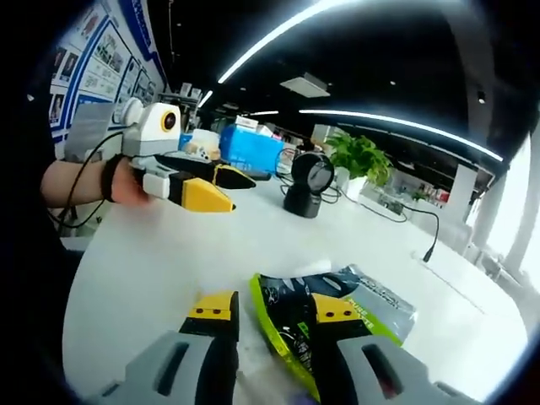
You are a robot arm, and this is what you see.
How far off is the spot at pixel <298, 84> from whoever took this picture? Give it in meters. Return JSON.
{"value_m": 3.39}
How far off is the spot at pixel <157, 90> from whoever took this picture? Give it in meters. Return JSON.
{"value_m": 3.11}
How far off is the spot at pixel <336, 332> from whoever took this picture? Give it in meters. Return JSON.
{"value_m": 0.06}
How far off is the spot at pixel <213, 78> from whoever took this picture? Give it in meters. Return JSON.
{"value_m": 4.08}
How far off is the spot at pixel <216, 200> from whoever took this picture? Give it in meters. Return JSON.
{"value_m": 0.14}
